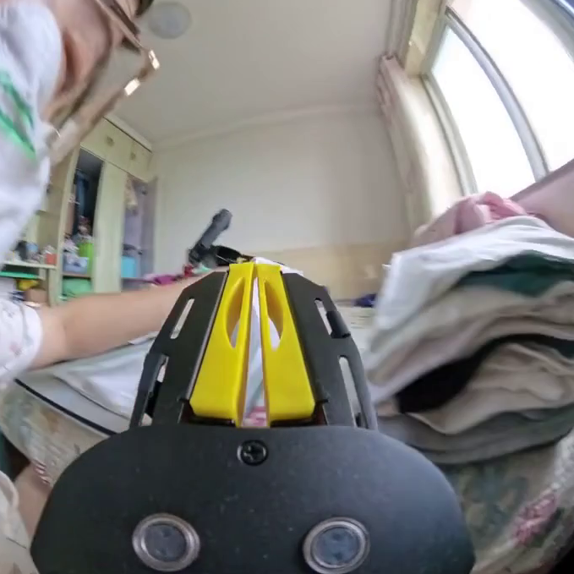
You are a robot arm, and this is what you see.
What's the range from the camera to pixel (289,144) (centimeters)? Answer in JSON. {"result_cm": 289}
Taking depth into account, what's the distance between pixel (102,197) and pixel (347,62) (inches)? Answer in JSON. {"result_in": 139}
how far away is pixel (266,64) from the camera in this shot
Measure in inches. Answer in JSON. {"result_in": 80}
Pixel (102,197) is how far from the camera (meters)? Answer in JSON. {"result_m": 2.37}
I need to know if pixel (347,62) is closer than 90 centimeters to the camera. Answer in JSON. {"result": false}
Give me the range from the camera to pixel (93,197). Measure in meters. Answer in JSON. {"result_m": 2.35}
